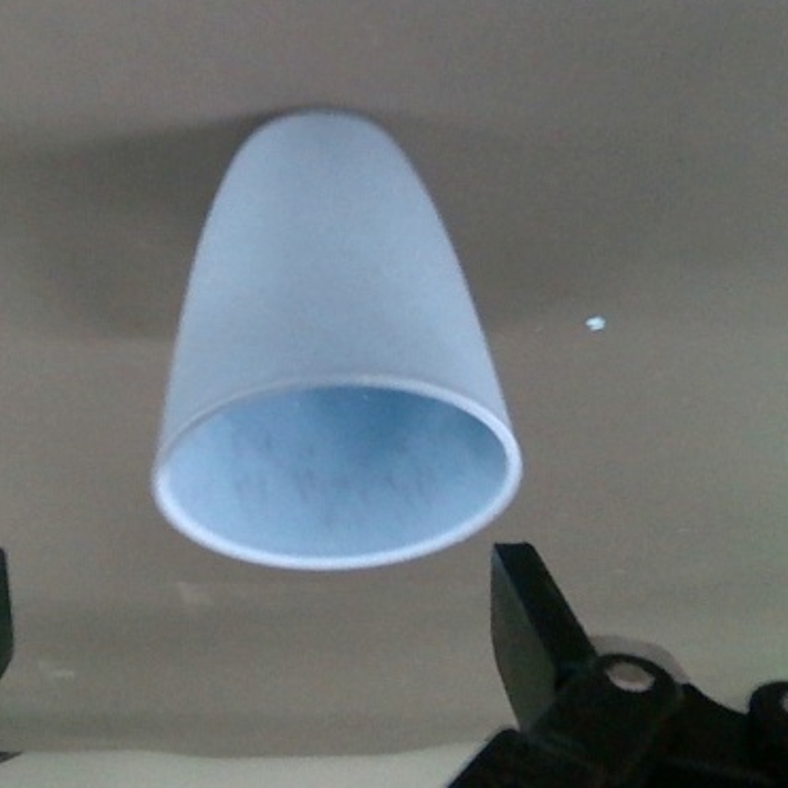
Q1. What would it take, sideways and vertically, for the arm to point at the cup seen at (330, 374)?
A1. 1.5 cm to the right and 4.6 cm up to line up with the cup seen at (330, 374).

